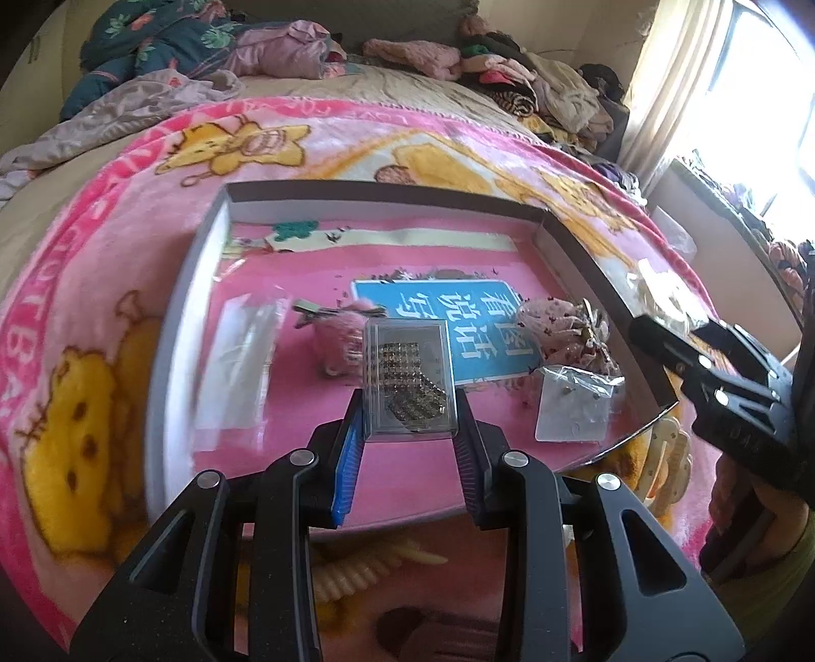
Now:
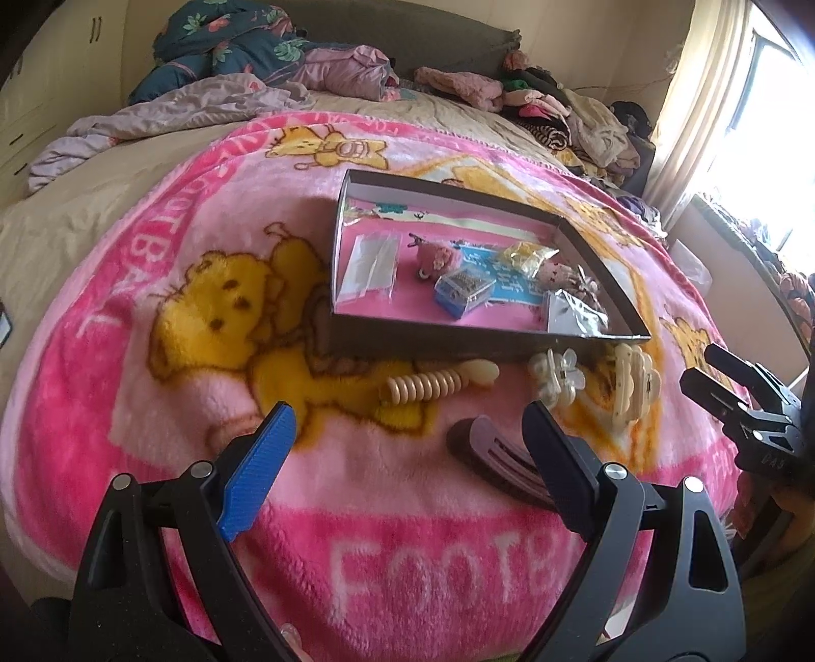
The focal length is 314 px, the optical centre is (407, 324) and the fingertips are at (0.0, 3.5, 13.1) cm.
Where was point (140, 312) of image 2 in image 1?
[12, 456]
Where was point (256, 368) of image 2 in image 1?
[118, 553]
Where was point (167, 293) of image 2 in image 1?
[31, 424]
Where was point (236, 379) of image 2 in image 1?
[102, 569]
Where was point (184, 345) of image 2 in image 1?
[47, 518]
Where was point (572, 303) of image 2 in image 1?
[577, 379]
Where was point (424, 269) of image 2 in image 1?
[330, 362]
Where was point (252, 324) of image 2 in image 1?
[101, 483]
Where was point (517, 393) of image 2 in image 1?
[482, 560]
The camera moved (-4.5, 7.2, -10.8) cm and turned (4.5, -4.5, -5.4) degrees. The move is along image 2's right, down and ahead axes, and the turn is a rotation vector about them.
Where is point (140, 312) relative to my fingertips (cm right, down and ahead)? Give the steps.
In image 1: (12, 456)
Lens distortion: too large to triangulate
Estimated depth ≈ 17.1 cm
Right of the camera ≈ -19.9 cm
Down from the camera ≈ -0.9 cm
Offset = (right, down, depth) - fingertips = (-19.9, -0.9, 17.1) - (0.0, 3.5, 13.1) = (-19.9, -4.4, 4.0) cm
Would closing now pinch that exact spot? no
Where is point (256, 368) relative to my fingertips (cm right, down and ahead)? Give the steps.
In image 1: (118, 553)
Lens distortion: too large to triangulate
Estimated depth ≈ 17.7 cm
Right of the camera ≈ -9.3 cm
Down from the camera ≈ 2.7 cm
Offset = (right, down, depth) - fingertips = (-9.3, 2.7, 17.7) - (0.0, 3.5, 13.1) = (-9.3, -0.8, 4.6) cm
Would closing now pinch that exact spot? no
